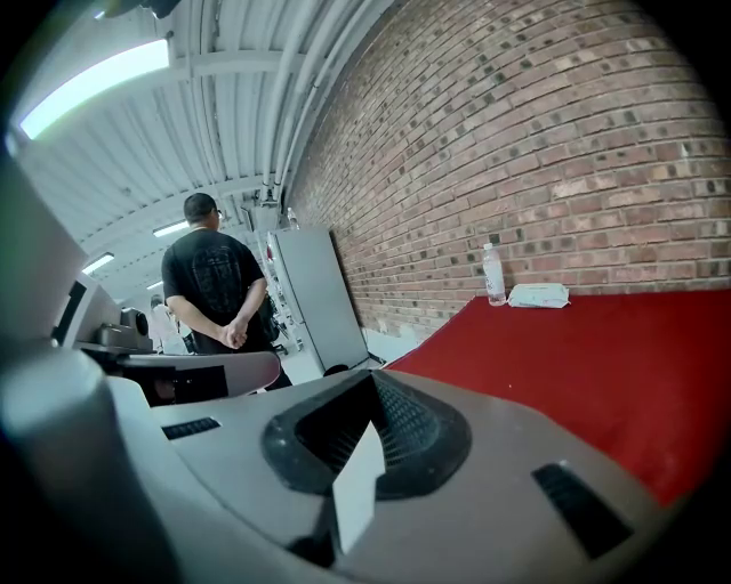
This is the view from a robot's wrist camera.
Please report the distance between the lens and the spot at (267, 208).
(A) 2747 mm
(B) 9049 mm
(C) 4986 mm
A

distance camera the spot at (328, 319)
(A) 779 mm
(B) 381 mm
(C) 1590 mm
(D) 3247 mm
C

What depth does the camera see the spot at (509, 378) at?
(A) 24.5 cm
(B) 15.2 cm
A

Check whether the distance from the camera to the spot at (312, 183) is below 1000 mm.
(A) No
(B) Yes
A

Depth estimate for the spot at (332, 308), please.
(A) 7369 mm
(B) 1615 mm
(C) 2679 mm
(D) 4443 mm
B

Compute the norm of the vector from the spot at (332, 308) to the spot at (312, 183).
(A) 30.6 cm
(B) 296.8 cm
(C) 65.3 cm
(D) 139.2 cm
D

